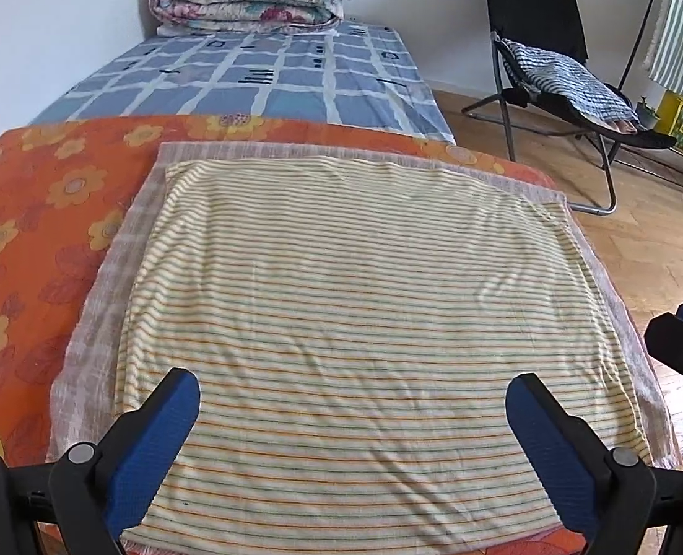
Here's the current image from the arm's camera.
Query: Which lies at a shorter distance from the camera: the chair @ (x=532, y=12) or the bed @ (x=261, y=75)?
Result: The bed.
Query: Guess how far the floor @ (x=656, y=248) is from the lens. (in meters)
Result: 1.113 m.
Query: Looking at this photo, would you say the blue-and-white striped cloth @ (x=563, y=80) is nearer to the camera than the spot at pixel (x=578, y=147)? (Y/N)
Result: Y.
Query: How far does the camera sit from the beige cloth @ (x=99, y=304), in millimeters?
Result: 320 mm.
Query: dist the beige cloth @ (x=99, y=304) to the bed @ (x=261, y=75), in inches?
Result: 28.8 in.
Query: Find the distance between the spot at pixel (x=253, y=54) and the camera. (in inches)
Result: 37.8 in.
